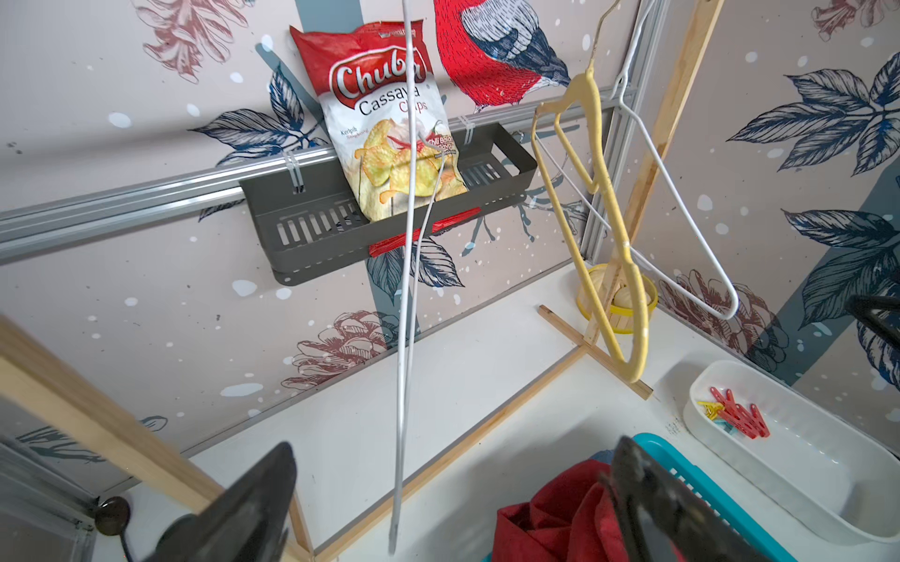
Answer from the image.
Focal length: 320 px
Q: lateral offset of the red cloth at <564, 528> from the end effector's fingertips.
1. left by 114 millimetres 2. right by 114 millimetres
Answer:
2.
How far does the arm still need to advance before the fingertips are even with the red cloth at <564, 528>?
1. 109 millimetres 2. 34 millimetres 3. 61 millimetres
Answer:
1.
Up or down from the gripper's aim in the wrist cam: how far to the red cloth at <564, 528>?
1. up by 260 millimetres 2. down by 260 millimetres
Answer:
2.
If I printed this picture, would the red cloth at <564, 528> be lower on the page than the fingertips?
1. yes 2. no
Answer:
1.
